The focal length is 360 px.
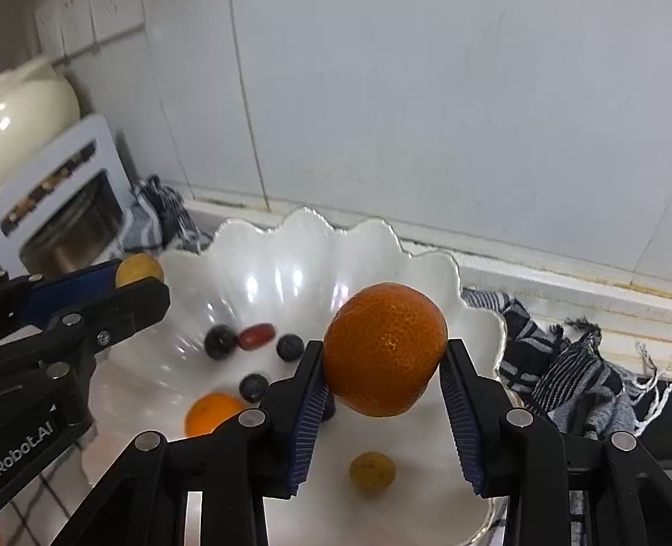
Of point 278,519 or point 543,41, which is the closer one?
point 543,41

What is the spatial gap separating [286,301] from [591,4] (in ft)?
0.999

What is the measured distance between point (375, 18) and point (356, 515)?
0.308 metres

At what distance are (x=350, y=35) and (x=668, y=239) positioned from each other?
0.282m

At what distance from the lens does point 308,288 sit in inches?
11.77

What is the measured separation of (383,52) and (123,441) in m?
0.309

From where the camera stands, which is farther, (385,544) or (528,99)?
(528,99)

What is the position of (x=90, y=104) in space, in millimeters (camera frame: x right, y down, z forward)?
(-320, -200, 342)

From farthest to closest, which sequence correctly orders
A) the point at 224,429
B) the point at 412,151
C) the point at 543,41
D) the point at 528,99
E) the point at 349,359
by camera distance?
the point at 412,151 > the point at 528,99 > the point at 543,41 > the point at 349,359 > the point at 224,429

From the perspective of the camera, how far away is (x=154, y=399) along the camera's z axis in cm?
24.0

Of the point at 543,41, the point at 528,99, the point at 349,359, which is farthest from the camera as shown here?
the point at 528,99

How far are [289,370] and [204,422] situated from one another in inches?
3.19

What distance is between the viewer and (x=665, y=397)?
19.0cm

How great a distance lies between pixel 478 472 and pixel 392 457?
166mm

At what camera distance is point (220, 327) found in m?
0.275

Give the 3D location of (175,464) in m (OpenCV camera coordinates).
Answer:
(-0.039, 0.045, 0.071)

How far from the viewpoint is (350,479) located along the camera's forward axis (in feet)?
0.684

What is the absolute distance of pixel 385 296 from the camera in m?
0.111

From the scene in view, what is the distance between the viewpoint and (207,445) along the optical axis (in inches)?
3.07

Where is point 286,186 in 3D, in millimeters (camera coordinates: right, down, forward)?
(-45, -77, 318)

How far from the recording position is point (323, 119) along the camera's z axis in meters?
0.253

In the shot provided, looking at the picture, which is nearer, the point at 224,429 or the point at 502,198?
the point at 224,429

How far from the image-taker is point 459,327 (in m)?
0.234
